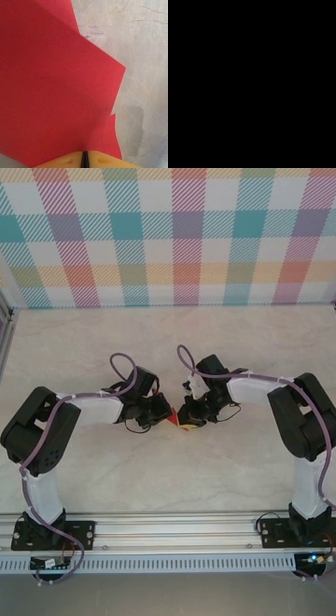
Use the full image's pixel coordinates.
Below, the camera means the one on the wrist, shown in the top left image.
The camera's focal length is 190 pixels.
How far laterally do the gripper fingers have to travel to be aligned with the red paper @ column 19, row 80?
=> In the left-right direction, the red paper @ column 19, row 80 is displaced from the claw by 22 mm to the left.
